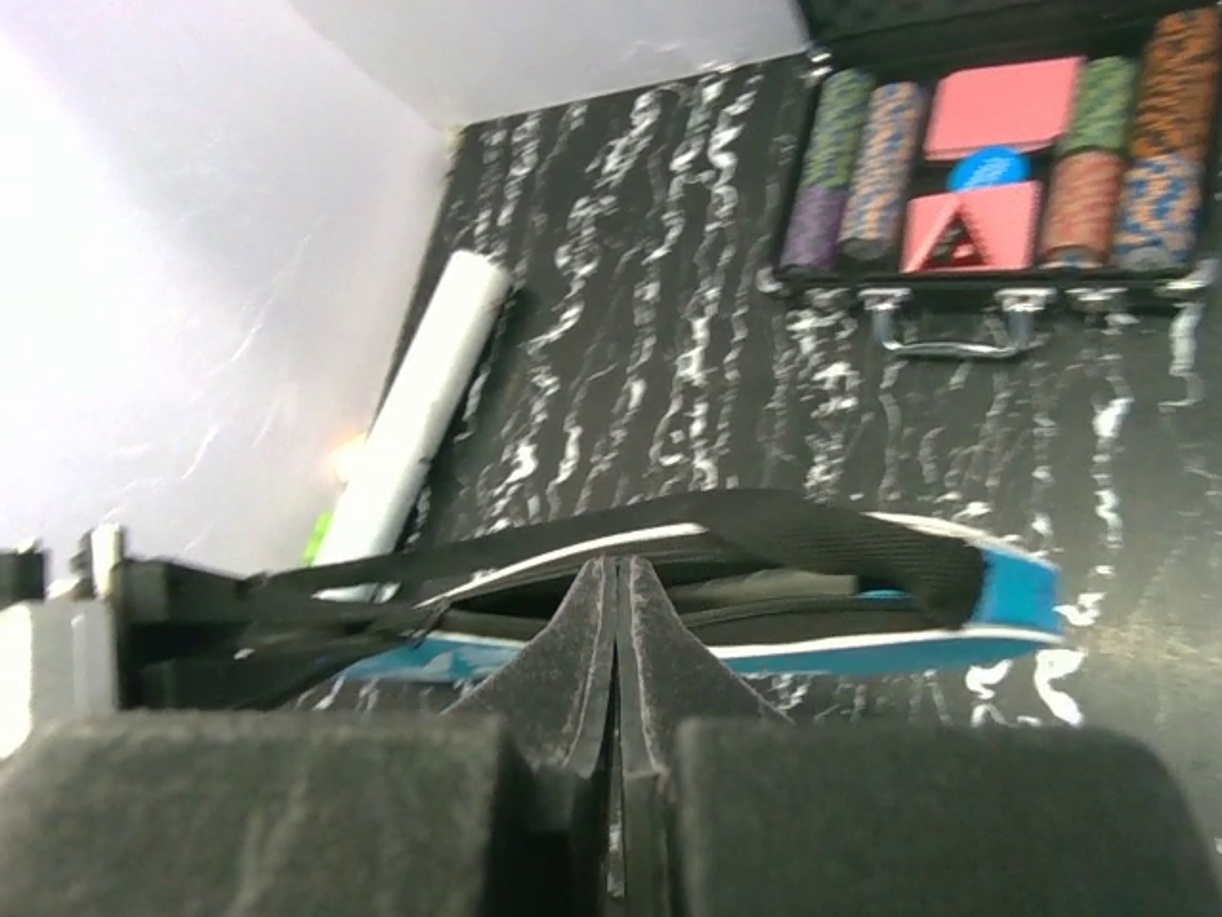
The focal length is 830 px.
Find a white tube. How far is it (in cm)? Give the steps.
Position in the image: (419, 411)
Edges: (385, 402), (446, 429)
Apparent size = √((446 − 385)² + (429 − 402)²) = 67 px
Physical size ≈ 6.5 cm
Distance from the camera = focal length × physical size ÷ apparent size = 830 × 6.5 ÷ 67 = 80.5 cm
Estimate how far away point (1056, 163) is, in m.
0.564
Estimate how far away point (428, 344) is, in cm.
81.6
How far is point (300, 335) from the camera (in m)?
0.910
